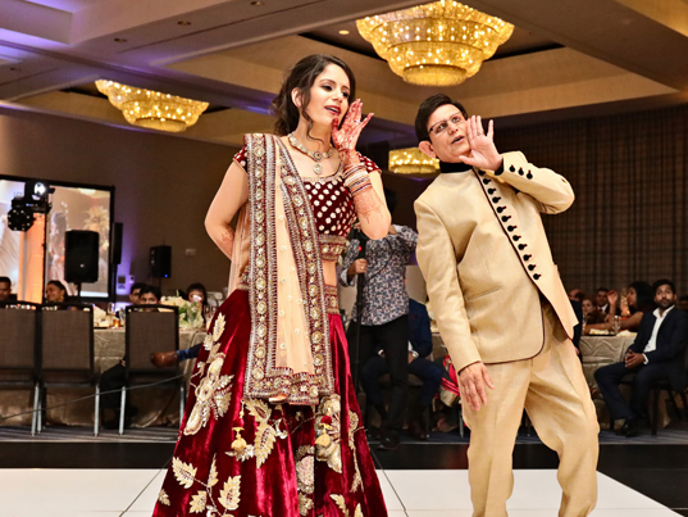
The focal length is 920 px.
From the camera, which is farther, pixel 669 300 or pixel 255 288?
pixel 669 300

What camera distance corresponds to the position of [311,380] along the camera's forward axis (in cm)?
224

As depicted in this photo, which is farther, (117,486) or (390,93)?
(390,93)

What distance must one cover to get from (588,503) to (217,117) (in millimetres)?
11976

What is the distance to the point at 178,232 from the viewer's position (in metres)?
13.6

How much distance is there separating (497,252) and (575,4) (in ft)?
20.8

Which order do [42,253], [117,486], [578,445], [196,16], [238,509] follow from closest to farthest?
1. [238,509]
2. [578,445]
3. [117,486]
4. [196,16]
5. [42,253]

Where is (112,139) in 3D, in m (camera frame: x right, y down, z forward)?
(-3.14, -1.62, 12.86)

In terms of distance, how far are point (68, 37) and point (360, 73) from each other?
12.4 ft

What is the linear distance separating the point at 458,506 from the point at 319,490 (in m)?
1.83

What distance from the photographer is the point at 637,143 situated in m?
12.3

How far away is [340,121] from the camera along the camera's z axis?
233 cm

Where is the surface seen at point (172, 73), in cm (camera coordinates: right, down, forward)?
(-199, -214, 1097)

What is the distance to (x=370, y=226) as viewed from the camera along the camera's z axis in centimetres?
231

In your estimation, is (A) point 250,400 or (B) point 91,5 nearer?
(A) point 250,400

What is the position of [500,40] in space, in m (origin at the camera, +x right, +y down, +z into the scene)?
(1.56, -2.17, 9.18)

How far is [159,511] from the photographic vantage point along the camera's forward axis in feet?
7.27

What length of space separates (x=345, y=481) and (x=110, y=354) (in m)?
5.44

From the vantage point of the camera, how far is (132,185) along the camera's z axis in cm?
1311

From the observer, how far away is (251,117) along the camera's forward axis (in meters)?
14.0

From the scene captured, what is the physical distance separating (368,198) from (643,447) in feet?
14.5

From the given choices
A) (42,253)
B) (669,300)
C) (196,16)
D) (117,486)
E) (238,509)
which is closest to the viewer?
(238,509)

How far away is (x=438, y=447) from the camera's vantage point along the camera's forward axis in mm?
5978
